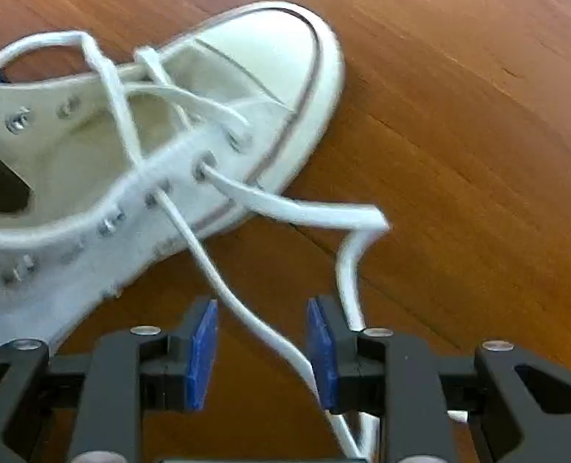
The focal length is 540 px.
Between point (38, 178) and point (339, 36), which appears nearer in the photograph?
point (38, 178)

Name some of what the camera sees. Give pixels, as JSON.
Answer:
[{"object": "lace", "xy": [258, 327]}]

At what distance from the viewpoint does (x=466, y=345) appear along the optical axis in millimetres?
231

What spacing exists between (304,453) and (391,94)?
0.180 metres

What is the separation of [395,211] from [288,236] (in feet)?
0.170

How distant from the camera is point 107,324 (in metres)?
0.229

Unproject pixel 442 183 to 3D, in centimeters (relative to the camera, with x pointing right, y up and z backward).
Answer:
(7.6, 2.2, -25.9)

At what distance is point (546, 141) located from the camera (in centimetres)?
26.9

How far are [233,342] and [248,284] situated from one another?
0.086 ft

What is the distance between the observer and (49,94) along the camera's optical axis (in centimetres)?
19.4

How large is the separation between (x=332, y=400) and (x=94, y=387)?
46 millimetres

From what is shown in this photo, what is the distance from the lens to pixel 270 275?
0.785 ft

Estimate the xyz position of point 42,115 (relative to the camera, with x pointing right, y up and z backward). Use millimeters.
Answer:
(-94, 44, -195)

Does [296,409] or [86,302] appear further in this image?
[296,409]

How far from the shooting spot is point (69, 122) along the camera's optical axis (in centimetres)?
20.4

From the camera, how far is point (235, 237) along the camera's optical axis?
0.804 feet

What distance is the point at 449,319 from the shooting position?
23.5 centimetres

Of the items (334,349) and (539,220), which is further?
(539,220)
